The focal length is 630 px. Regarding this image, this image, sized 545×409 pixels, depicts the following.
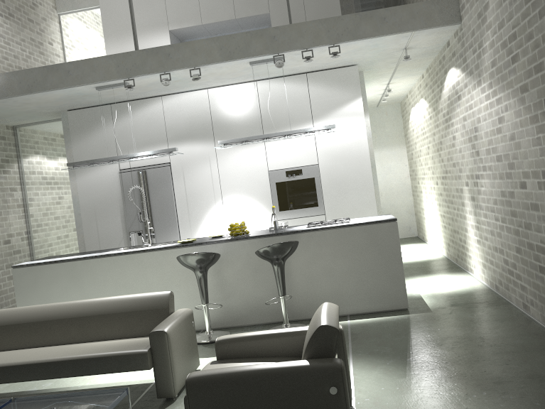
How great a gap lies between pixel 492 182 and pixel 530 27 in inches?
85.7

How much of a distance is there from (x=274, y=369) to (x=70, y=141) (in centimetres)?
673

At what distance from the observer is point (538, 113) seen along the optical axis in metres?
4.82

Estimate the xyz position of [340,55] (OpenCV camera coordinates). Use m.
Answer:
(0.84, -1.86, 7.82)

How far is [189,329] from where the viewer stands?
17.1 feet

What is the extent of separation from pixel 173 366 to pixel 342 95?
5.07 metres

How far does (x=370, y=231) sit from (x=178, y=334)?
2681 millimetres

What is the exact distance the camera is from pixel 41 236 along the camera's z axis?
9.83m

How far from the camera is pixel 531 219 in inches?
211

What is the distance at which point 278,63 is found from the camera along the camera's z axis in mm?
7200

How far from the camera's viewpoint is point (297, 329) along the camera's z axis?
4.06m

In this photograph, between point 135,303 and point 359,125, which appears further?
point 359,125

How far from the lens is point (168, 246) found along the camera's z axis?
7.06 m

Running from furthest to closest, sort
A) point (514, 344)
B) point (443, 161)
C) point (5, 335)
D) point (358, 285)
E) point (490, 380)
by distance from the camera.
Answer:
point (443, 161) → point (358, 285) → point (5, 335) → point (514, 344) → point (490, 380)

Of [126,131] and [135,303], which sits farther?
[126,131]

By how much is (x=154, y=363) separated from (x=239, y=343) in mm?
922

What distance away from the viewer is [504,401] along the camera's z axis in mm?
3865

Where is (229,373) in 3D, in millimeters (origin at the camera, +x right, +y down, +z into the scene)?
(-226, 879, 3279)

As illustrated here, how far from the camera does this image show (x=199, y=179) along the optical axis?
8.86 metres

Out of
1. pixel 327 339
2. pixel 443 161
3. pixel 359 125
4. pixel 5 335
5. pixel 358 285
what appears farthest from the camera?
pixel 443 161

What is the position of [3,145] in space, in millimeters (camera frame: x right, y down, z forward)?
(-4097, -902, 9446)

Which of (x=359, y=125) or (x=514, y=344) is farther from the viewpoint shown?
(x=359, y=125)

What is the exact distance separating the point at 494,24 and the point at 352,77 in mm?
3060
